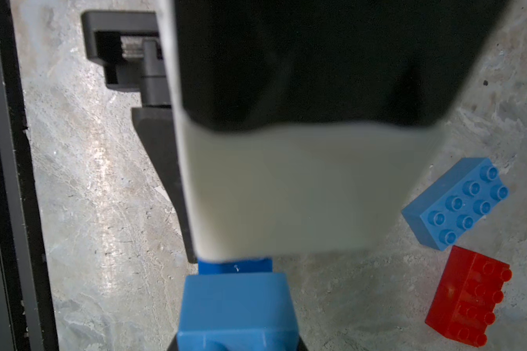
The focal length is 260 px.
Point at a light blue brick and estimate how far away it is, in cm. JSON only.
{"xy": [236, 320], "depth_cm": 7.4}
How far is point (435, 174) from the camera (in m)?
0.200
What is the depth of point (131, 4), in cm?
16.5
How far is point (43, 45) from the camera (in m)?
0.162
